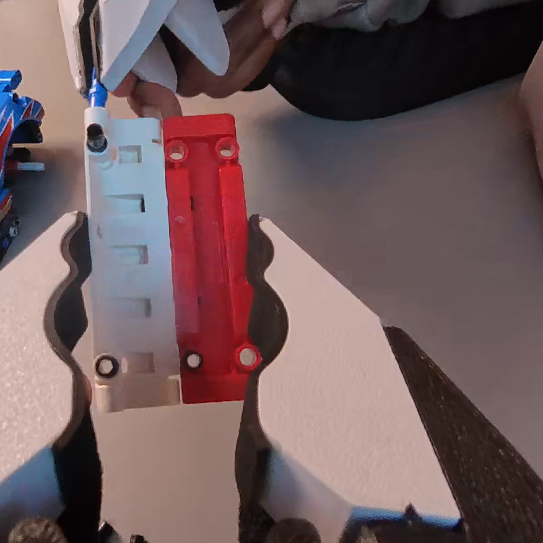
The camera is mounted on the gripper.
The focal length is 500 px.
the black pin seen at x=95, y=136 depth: 0.139 meters
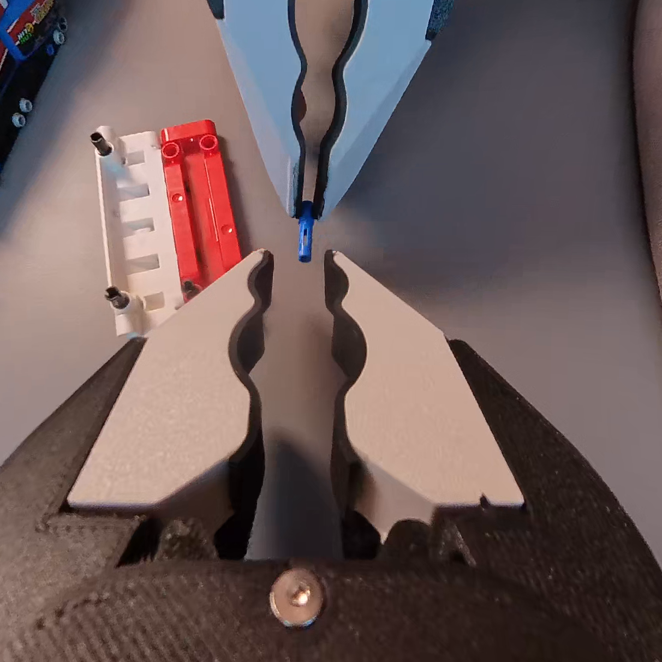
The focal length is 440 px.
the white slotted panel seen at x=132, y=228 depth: 0.167 meters
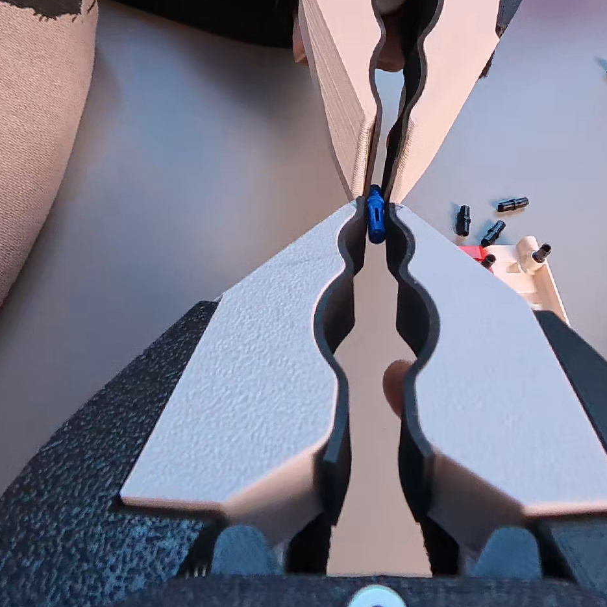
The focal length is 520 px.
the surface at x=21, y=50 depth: 0.217 meters
